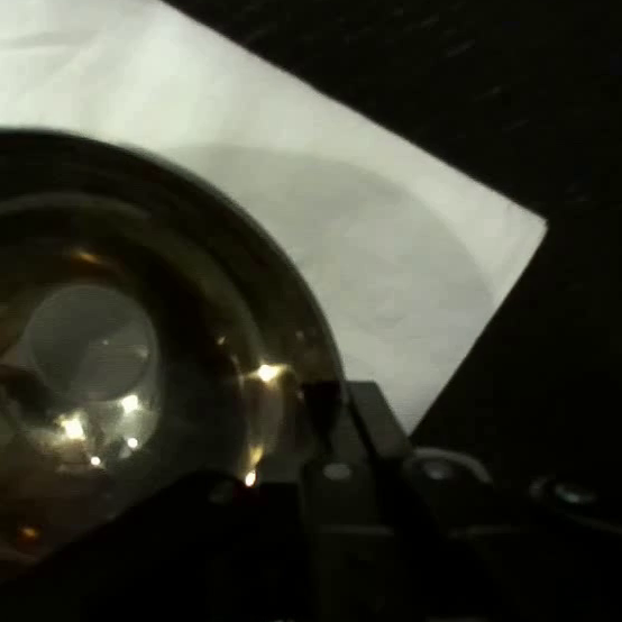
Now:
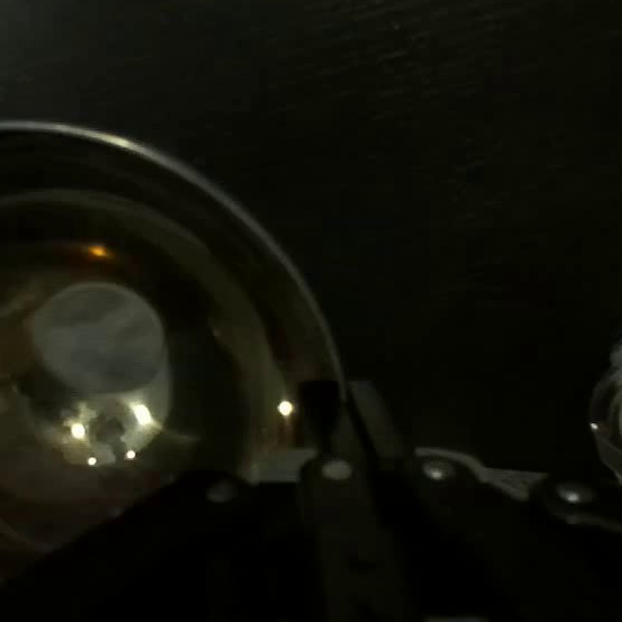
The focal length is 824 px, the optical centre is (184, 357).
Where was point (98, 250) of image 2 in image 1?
moved
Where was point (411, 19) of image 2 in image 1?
out of view
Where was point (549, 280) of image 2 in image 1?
out of view
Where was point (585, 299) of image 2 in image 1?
out of view
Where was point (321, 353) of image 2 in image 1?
moved
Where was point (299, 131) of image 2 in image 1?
out of view
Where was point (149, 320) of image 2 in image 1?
moved
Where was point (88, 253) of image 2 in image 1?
moved
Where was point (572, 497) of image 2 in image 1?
on the gripper
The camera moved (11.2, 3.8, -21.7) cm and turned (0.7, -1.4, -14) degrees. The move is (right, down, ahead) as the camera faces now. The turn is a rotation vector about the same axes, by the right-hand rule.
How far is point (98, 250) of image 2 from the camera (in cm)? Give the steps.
Match in image 1: it moved, so can't triangulate
Depth by eye ≈ 19.6 cm
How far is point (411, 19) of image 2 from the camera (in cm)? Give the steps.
Match in image 1: out of view, so can't triangulate
Depth by eye ≈ 36.0 cm
